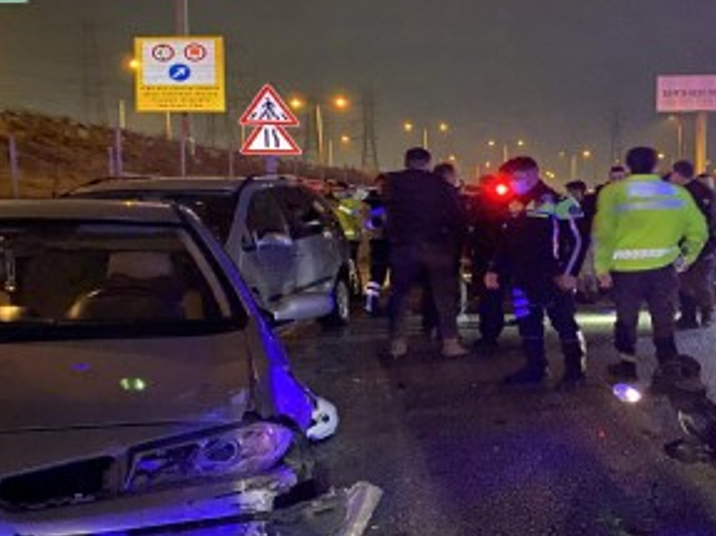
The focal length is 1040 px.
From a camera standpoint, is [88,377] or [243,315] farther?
[243,315]

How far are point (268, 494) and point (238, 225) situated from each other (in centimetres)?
602

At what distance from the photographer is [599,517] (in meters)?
4.49

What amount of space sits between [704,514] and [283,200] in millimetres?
6463

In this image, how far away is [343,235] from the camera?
470 inches

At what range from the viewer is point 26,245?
15.9 ft

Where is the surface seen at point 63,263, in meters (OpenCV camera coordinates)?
(-1.27, -0.02, 4.89)

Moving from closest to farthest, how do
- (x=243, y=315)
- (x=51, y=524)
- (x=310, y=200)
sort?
1. (x=51, y=524)
2. (x=243, y=315)
3. (x=310, y=200)

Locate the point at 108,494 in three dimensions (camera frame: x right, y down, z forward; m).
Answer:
(-0.66, 0.61, 2.94)

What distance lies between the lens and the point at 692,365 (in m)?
5.70

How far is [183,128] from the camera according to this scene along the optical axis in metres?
20.6

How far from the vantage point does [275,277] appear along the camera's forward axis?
368 inches

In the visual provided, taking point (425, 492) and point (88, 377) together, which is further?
point (425, 492)

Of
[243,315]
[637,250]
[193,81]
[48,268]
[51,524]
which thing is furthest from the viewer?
[193,81]

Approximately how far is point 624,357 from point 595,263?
860 mm

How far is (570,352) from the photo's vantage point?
7614 millimetres

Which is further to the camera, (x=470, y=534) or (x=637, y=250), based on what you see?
(x=637, y=250)

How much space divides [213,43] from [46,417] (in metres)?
18.1

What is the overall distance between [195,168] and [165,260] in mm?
62713

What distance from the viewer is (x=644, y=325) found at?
10479 mm

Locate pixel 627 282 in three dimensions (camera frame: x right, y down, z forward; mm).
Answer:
(1866, 101, 7055)

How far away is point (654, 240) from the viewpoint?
6902 mm

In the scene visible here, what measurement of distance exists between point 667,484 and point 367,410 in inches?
103
